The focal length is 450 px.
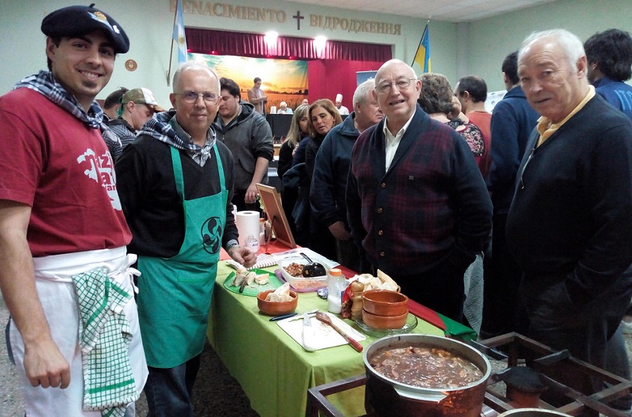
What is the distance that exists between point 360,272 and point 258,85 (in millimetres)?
6915

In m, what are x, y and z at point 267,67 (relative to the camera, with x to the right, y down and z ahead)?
(-1.26, -3.63, 11.52)

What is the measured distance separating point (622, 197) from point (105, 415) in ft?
5.19

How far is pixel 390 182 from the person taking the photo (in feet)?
6.03

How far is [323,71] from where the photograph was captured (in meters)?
11.5

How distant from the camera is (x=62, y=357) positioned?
3.47 feet

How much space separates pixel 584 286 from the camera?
135 centimetres

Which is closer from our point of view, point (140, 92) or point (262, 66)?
point (140, 92)

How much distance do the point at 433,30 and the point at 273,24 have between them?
3770mm

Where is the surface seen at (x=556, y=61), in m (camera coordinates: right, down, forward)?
(0.77, -0.47, 1.42)

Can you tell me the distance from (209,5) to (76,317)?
7.52 metres

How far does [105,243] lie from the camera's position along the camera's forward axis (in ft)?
4.06

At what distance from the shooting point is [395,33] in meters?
9.34

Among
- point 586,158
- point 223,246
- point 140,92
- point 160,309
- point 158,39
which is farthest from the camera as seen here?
point 158,39

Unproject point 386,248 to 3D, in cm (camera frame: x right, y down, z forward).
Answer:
(29, 17, 187)

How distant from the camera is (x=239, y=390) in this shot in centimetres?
248

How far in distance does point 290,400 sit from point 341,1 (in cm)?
819

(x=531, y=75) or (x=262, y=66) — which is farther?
(x=262, y=66)

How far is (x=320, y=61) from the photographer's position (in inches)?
454

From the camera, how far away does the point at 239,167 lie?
3.77 m

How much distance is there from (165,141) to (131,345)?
69cm

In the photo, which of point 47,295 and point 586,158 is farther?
point 586,158

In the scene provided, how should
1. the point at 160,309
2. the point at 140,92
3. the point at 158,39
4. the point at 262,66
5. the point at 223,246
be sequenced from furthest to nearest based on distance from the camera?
the point at 262,66 → the point at 158,39 → the point at 140,92 → the point at 223,246 → the point at 160,309
